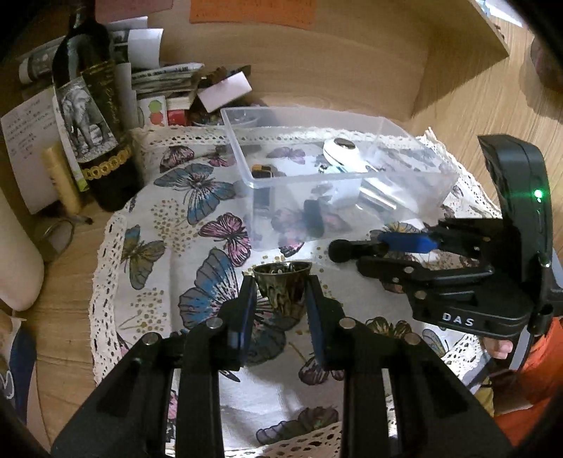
Estimate how far from the lens the dark cup at (282, 284) is. (Unit: mm) A rough figure will do. 112 millimeters
What's the as-the-crow-flies distance from the dark cup at (282, 284) to the spot at pixel (280, 377), in mm? A rough figure will do. 65 millimeters
By what amount is the spot at pixel (240, 116) deeper than the spot at pixel (216, 265), in mm? A rough figure will do. 67 millimeters
Guess how far the spot at pixel (443, 176) is from the lens. (Unit: mm) A rough figure will do. 185 millimeters
Camera distance of the spot at pixel (214, 117), in mm? A rough figure will do. 263 millimeters
